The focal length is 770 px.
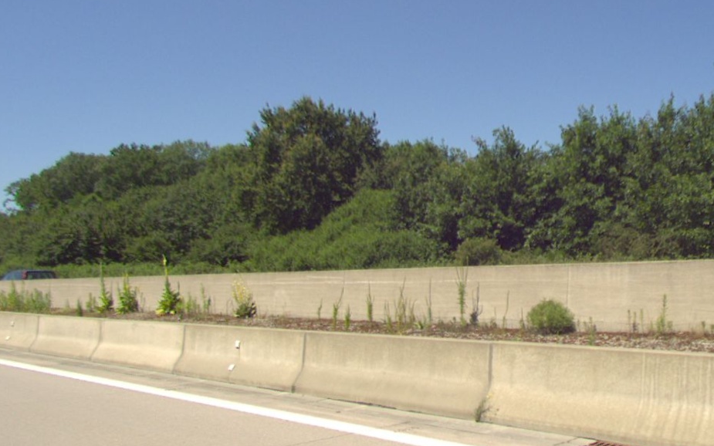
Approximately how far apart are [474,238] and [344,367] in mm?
36651

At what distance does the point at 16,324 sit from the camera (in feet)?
66.2

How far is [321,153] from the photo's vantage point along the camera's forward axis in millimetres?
67277

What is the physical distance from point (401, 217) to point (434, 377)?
4400 centimetres

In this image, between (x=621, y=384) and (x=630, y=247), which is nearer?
(x=621, y=384)

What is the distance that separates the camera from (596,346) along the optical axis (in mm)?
8646

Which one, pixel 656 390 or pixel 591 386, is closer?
pixel 656 390

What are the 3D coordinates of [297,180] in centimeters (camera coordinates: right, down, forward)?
(-474, -331, 6623)

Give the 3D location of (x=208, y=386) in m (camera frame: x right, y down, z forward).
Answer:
(-2.16, 2.38, 11.89)

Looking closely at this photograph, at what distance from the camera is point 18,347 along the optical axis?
63.9ft

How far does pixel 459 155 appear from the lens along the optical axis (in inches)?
1996

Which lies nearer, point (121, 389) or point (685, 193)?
point (121, 389)

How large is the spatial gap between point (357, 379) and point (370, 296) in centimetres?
365

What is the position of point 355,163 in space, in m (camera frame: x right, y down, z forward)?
(0.04, -5.06, 69.21)

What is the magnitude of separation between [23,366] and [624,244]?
27.8 metres

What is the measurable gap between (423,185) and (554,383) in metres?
45.3

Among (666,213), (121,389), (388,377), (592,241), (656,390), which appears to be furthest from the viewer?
(592,241)

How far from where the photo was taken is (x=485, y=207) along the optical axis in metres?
44.9

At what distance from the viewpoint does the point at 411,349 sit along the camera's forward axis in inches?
360

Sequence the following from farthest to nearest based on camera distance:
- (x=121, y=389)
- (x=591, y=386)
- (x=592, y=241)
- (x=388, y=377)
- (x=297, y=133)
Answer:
1. (x=297, y=133)
2. (x=592, y=241)
3. (x=121, y=389)
4. (x=388, y=377)
5. (x=591, y=386)

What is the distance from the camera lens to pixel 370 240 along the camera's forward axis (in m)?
49.1

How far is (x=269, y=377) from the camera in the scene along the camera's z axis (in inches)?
441

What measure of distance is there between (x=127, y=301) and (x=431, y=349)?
13439mm
